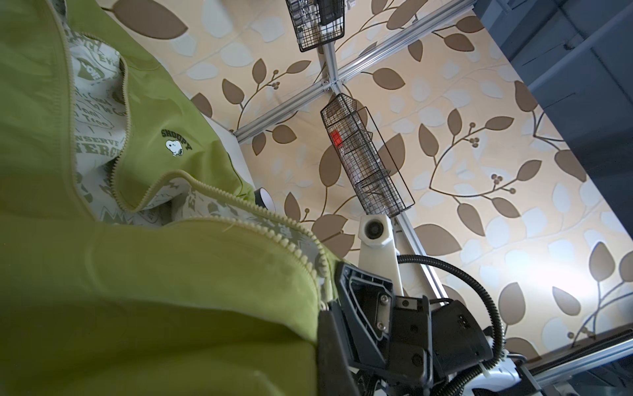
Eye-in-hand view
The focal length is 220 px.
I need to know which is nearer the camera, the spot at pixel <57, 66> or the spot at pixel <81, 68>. the spot at pixel <57, 66>
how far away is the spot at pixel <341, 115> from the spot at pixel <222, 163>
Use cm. 48.3 centimeters
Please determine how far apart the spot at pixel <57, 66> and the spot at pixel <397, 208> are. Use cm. 67.5 centimeters
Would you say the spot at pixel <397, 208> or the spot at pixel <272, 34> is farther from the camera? the spot at pixel <397, 208>
